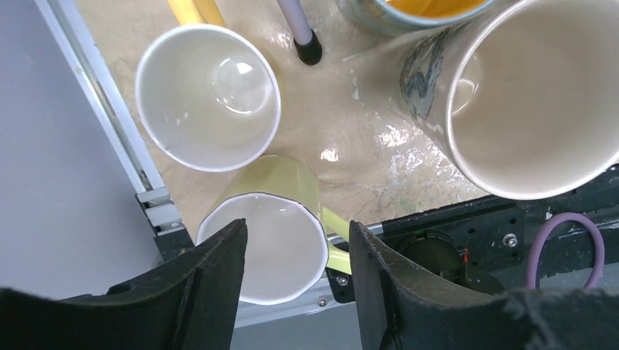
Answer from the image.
[request] On the horizontal interval spanning the centers of the white mug at pixel (508, 87) and the cream mug at pixel (271, 196), which end, right or left, is the cream mug at pixel (271, 196) at?
[reply] Left.
[request] Explaining to a person looking back at the camera: is the white mug at pixel (508, 87) on their right or left relative to the cream mug at pixel (271, 196)?
[reply] Left.
[request] If a loop walks image rows from top to bottom, which of the cream mug at pixel (271, 196) or the white mug at pixel (508, 87) does it hit first?
[reply] The white mug.
